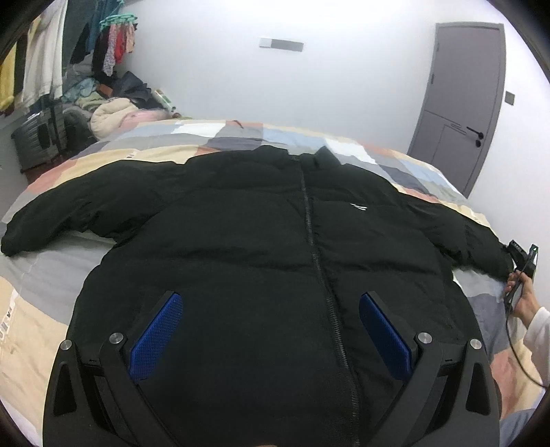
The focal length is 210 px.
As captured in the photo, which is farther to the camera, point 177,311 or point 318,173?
point 318,173

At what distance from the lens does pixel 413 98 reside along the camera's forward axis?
54.13 inches

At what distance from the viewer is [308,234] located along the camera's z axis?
30.8cm

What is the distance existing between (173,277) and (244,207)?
0.16 meters

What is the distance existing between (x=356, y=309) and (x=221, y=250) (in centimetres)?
17.0

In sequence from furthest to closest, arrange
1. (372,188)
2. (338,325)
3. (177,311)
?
(372,188), (338,325), (177,311)

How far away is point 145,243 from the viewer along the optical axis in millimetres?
253

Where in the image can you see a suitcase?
(38,138)

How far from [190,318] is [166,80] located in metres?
2.07

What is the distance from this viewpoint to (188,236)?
265 millimetres

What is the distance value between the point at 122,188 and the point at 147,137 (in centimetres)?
54.5

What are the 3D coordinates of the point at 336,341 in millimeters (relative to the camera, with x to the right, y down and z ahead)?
(61, 103, 169)

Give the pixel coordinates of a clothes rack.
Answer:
(52,55)

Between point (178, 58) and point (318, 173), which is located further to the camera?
point (178, 58)

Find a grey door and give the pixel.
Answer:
(461,103)

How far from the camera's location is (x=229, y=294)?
20.4 cm

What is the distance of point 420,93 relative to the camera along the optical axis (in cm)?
132.0

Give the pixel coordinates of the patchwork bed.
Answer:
(41, 275)

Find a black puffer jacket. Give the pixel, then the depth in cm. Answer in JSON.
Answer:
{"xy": [261, 241], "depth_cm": 27.5}

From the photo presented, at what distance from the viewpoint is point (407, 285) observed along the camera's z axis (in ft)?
0.77

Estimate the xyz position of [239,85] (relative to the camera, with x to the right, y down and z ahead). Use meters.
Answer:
(-0.271, -1.243, 1.498)

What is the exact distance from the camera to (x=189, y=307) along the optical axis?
0.19m
